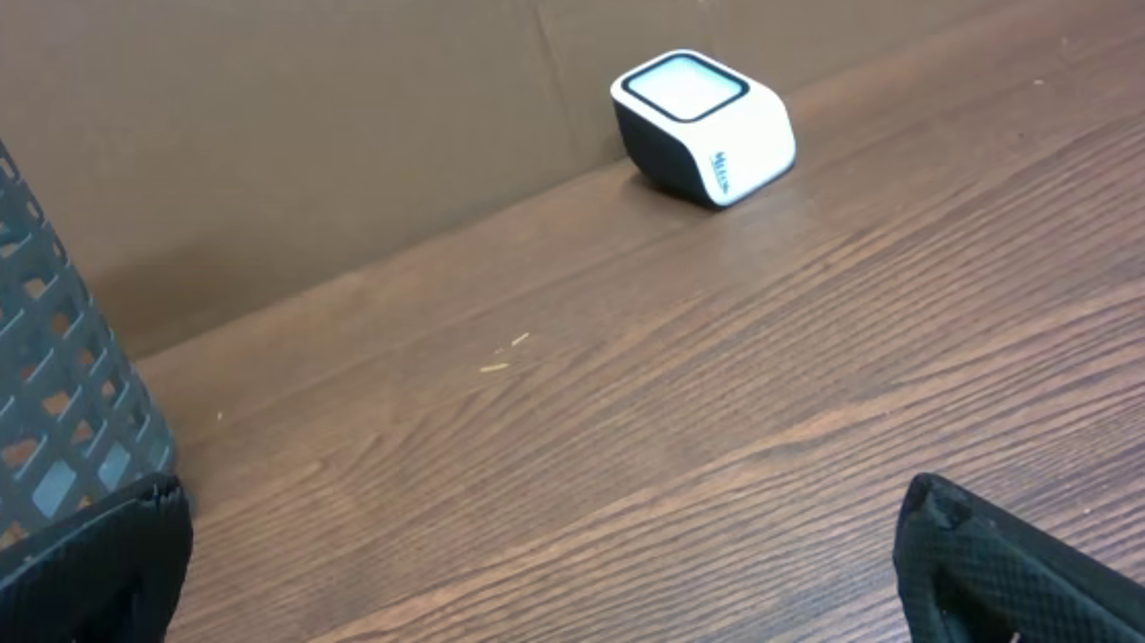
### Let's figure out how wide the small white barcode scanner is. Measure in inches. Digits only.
4.7

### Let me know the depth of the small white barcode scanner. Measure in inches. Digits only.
19.1

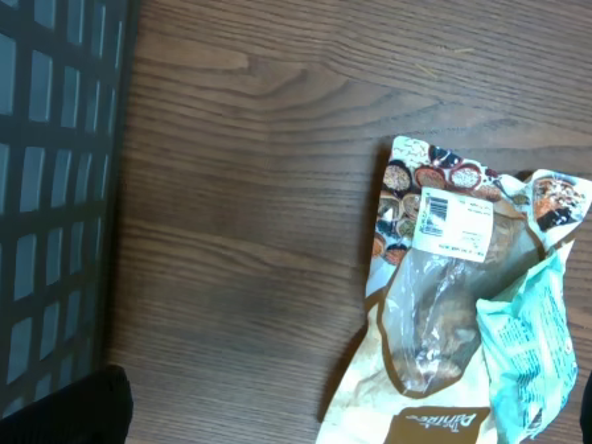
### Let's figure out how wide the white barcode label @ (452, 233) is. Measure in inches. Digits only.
1.9

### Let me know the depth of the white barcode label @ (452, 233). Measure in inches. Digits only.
10.8

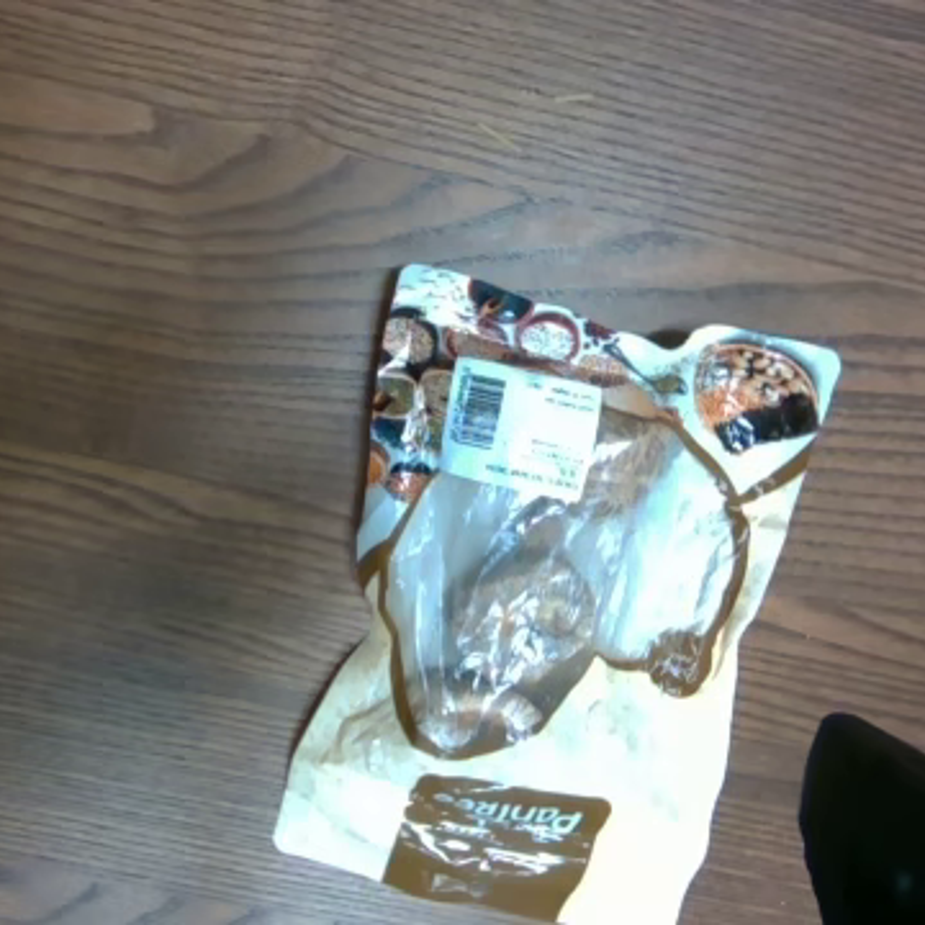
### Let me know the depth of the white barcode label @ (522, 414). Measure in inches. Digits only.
10.8

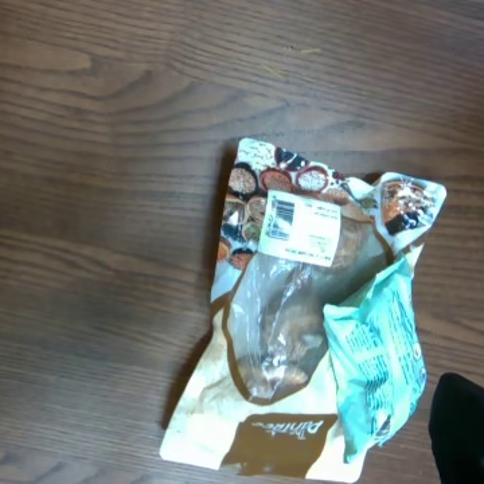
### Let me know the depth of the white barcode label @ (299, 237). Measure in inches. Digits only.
10.8

